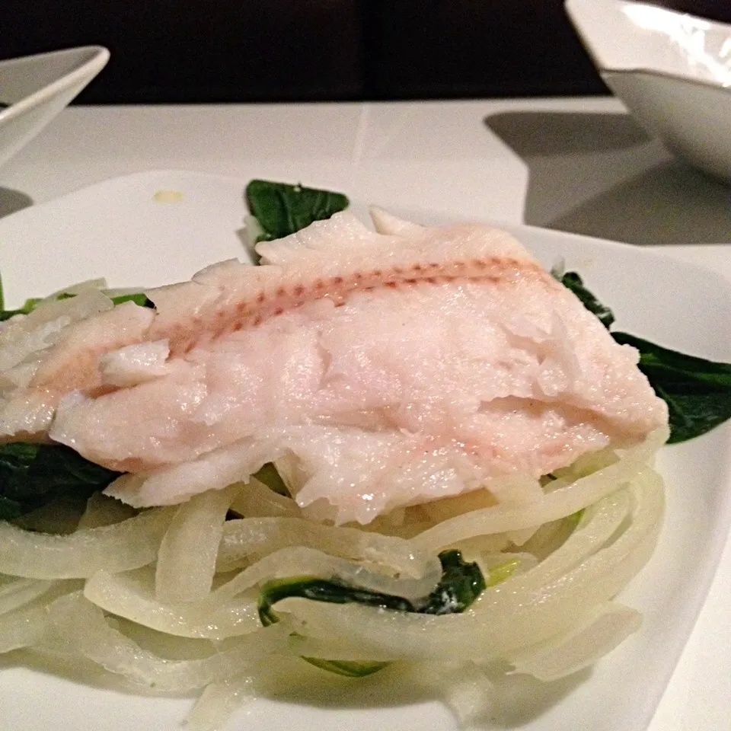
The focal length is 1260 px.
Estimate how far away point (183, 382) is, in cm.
28.2
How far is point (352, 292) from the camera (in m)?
0.299
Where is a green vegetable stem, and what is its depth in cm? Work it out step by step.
Location: (338, 592)
Opposite edges: (260, 619), (516, 566)
Size in the image = √((516 − 260)² + (619 − 566)²) = 261 px
True size ≈ 5.6 cm
Distance = focal length × true size / size in the image = 1260 × 5.6 / 261 = 27.0 cm
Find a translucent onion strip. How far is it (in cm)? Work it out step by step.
Location: (497, 604)
Opposite edges: (302, 631), (652, 549)
Size in the image = √((652 − 302)² + (631 − 549)²) = 359 px
True size ≈ 7.7 cm
Distance = focal length × true size / size in the image = 1260 × 7.7 / 359 = 27.0 cm
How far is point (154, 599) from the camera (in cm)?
27.5
